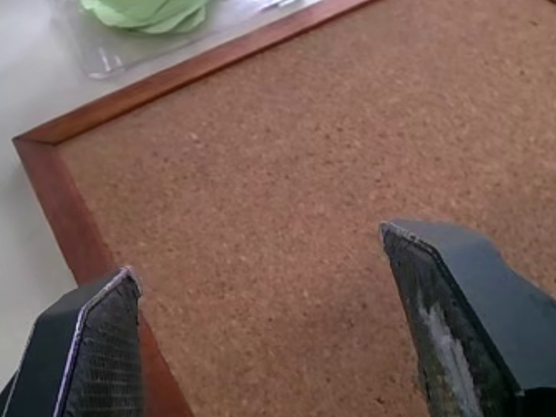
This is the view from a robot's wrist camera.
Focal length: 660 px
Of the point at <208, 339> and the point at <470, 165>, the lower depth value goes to the point at <208, 339>.
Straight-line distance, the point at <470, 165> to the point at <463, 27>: 10.5cm.
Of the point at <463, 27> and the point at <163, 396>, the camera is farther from the point at <463, 27>.
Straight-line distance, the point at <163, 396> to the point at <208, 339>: 2.7cm.
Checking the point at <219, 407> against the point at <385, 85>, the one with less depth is the point at <219, 407>.
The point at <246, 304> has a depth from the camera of 25.1cm.
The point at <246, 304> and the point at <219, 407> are 4.3cm apart.
